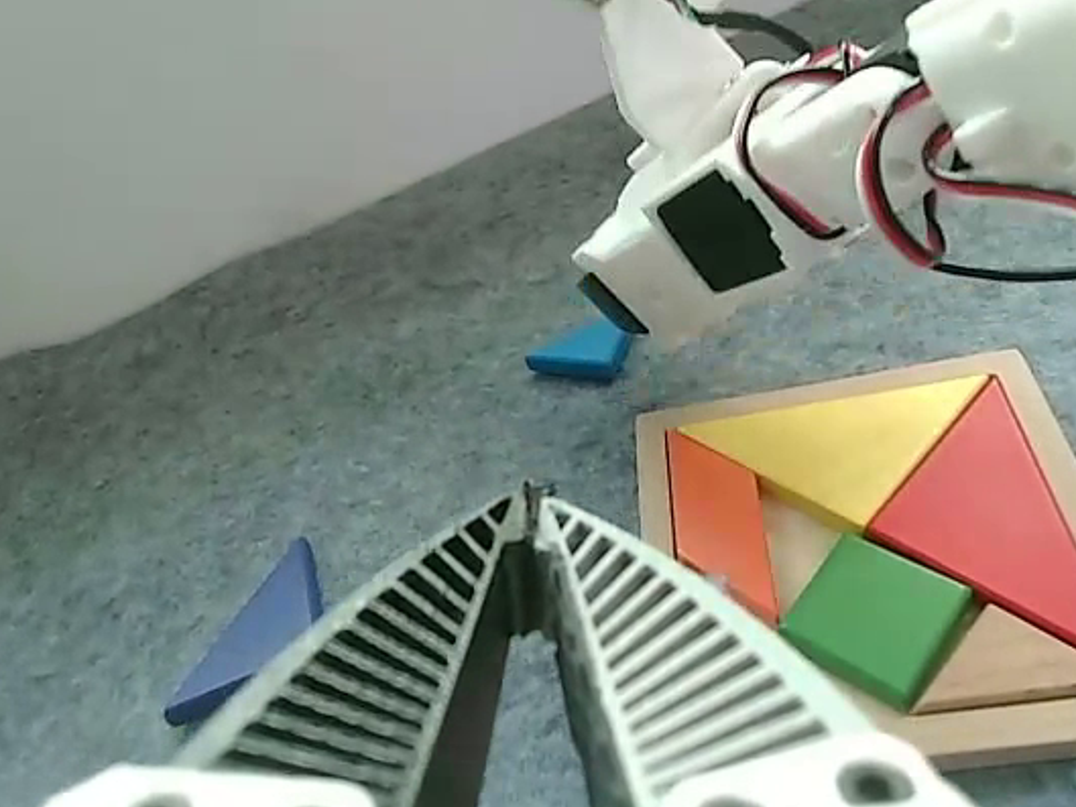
In reality, the green square is 3.7 cm wide.
Of the pair the green square and the yellow triangle seen at column 849, row 450, the one farther out is the yellow triangle.
